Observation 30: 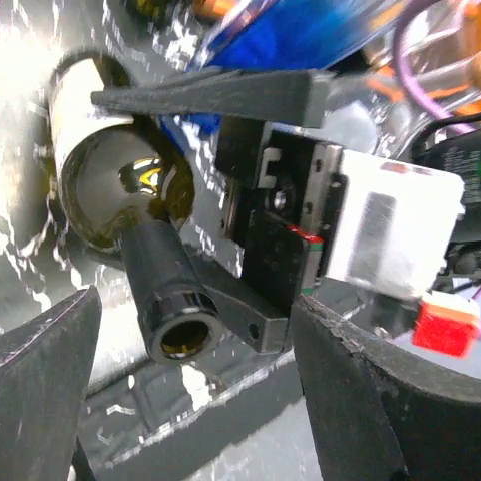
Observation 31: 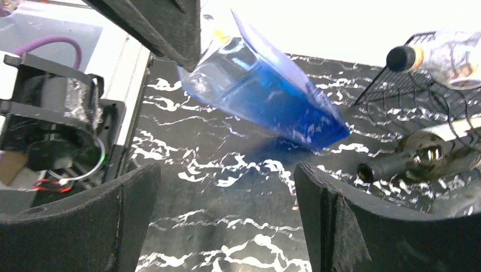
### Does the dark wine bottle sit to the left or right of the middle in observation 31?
right

